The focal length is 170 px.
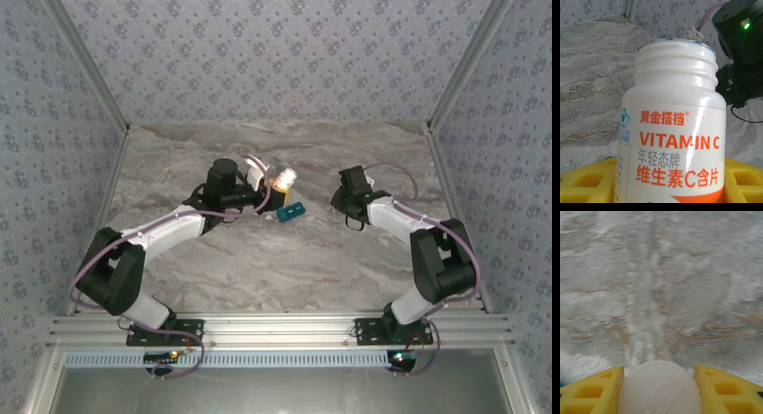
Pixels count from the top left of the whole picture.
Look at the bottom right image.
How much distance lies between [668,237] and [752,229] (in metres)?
0.07

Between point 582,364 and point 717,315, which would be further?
point 582,364

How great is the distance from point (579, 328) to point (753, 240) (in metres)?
0.18

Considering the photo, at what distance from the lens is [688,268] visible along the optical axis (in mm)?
144

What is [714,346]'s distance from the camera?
135 millimetres

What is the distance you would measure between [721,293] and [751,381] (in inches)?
2.80

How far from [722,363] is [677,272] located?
0.08 m

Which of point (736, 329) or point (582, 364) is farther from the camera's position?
point (582, 364)

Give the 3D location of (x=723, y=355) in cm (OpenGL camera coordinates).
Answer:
(4.9, -3.5, -13.2)

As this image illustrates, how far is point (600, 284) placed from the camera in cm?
16.9

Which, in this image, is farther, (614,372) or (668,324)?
(668,324)

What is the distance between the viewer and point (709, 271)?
13.9 cm

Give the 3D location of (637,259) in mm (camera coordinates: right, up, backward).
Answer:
(-23, 51, -159)

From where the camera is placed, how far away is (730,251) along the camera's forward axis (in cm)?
13.5

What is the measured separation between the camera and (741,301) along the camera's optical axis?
13.1 centimetres

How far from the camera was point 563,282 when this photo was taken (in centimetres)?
18.3

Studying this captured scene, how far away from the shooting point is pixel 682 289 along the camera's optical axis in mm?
145
